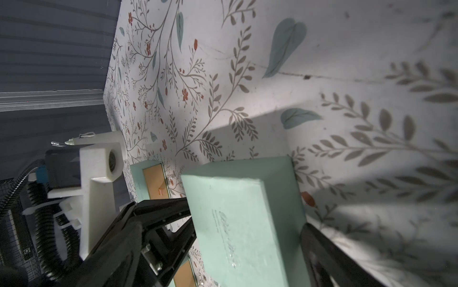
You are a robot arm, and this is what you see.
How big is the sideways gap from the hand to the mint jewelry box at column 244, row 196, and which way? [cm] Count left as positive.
-1.2
